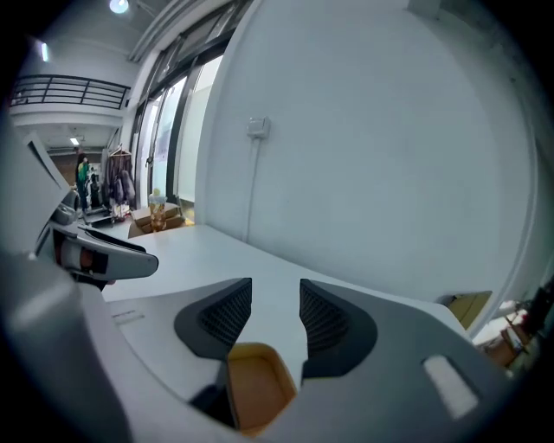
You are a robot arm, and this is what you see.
The camera sees the spot at pixel <326, 165> at a depth of 17.0 inches.
The camera's distance to the spot at pixel <264, 181> comes out to 21.1 inches.
The range from the camera to the spot at pixel <295, 159> is 18.5 inches.
The z-distance from the camera to the spot at pixel <180, 124> is 43.2 inches.
Comparing the spot at pixel <333, 237> with the spot at pixel <276, 221>, the nearer to the camera is the spot at pixel <333, 237>.
Seen from the camera, the spot at pixel <305, 211> lies at a depth of 19.0 inches.
distance from the spot at pixel <326, 165> to the spot at pixel <276, 221> is roughly 11.5 inches
